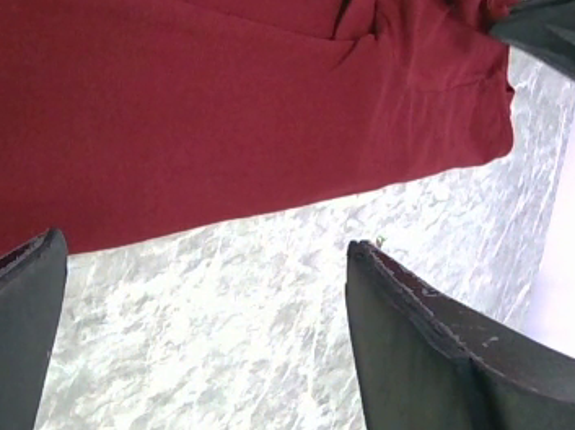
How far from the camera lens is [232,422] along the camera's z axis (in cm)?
39.5

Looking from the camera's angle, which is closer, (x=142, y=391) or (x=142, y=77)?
(x=142, y=77)

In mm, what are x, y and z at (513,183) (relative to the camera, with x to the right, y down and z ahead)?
(241, -35, 703)

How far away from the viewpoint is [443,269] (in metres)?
0.603

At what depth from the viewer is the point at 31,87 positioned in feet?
0.750

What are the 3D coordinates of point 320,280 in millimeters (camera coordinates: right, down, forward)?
(21, 44, 437)

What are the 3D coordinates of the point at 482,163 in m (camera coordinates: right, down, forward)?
(0.173, -0.046, 0.583)

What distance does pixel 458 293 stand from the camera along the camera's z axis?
64.8 centimetres

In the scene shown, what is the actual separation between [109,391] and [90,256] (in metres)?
0.073

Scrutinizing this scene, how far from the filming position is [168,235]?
0.991ft

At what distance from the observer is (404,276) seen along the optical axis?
0.119m

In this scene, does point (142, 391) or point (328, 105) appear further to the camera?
point (328, 105)

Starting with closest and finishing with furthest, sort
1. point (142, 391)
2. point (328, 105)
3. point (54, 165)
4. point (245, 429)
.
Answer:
point (54, 165), point (142, 391), point (328, 105), point (245, 429)

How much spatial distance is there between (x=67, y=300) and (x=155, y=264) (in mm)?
50

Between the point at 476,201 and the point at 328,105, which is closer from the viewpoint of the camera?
the point at 328,105

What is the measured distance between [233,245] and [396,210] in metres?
0.185

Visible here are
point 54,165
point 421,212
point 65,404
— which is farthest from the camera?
point 421,212

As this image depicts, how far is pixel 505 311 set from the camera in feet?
2.588

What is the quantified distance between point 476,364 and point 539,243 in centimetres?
80.9

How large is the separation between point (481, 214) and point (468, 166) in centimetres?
9.6

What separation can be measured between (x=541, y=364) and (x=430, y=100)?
0.406 m

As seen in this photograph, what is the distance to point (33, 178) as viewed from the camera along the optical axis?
23.8 cm

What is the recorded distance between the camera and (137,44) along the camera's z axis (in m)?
0.261
